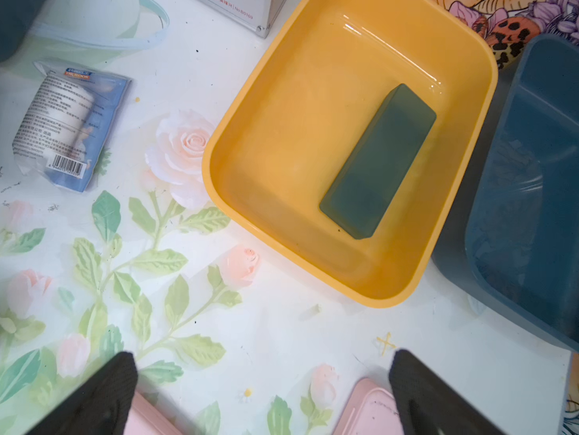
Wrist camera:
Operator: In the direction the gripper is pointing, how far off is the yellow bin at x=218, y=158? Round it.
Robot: 21 centimeters.
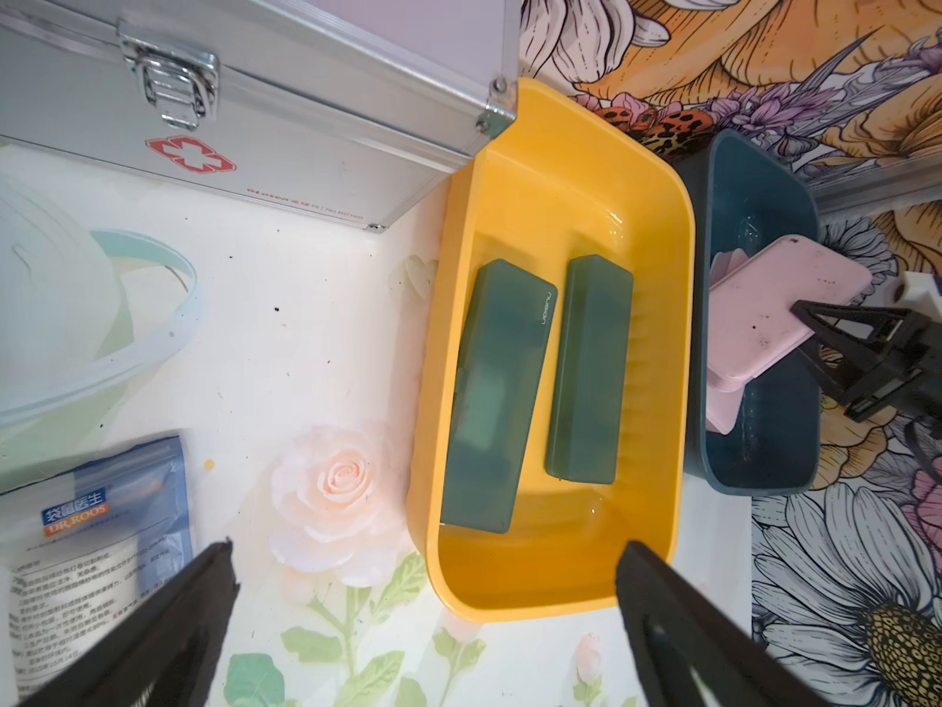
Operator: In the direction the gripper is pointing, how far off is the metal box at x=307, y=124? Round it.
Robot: 14 centimeters.
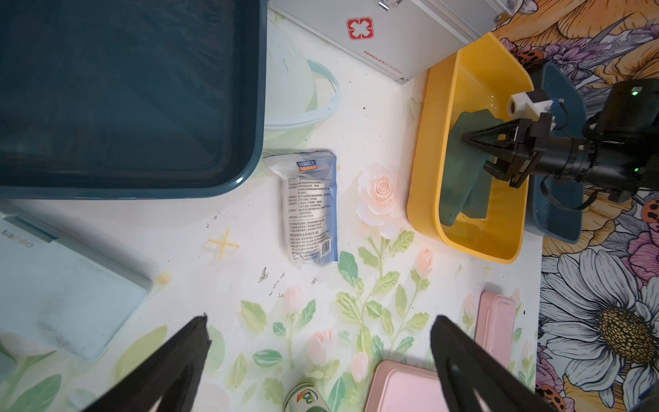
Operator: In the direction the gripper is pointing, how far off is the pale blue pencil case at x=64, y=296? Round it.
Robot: 7 centimeters.
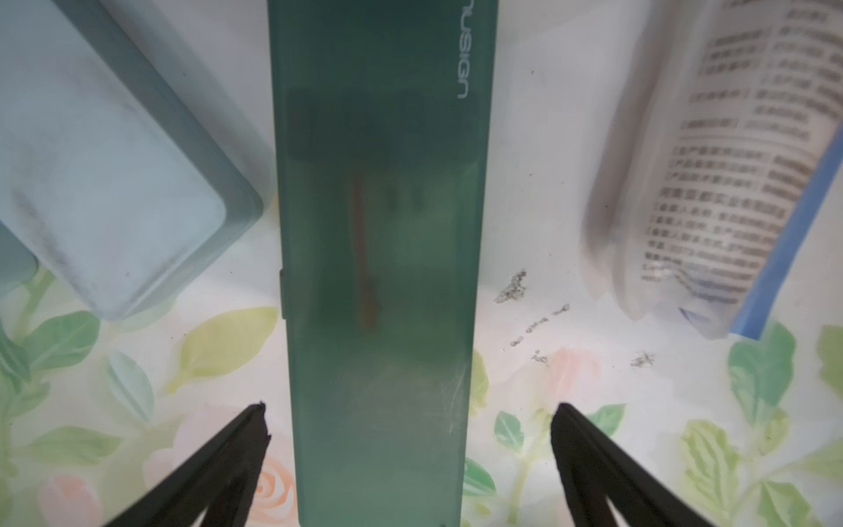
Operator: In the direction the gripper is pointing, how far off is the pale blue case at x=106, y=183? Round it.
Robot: 3 centimeters.
